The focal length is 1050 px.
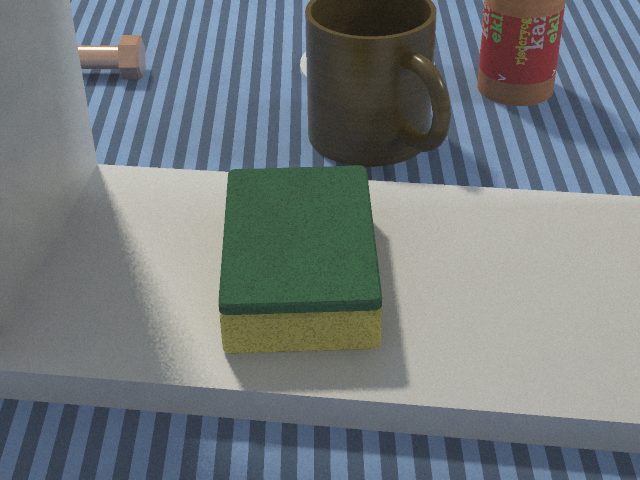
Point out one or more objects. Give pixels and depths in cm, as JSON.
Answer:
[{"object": "sponge", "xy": [299, 261], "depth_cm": 45.4}]

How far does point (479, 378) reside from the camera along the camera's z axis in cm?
43.5

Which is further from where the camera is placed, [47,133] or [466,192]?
[466,192]

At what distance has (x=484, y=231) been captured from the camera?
1.699ft

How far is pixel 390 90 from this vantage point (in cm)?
57.0

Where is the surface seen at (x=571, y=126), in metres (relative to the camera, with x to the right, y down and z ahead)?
(0.152, -0.068, 0.631)

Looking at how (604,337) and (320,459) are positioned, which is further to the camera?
(604,337)

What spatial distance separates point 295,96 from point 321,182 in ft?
0.57

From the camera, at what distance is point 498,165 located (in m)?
0.60

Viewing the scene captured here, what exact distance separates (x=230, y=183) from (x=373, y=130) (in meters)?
0.11

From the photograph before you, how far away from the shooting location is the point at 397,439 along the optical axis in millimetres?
431

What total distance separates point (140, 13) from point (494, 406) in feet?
1.53

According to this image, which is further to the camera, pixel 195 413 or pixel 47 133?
pixel 47 133

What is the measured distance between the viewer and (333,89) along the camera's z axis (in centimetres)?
57.6

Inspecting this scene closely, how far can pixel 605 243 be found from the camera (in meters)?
0.51

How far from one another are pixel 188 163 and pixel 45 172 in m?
0.12

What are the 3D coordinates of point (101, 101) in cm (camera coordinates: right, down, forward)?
(-13.9, -8.8, 66.5)

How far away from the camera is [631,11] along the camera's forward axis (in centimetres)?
76.0
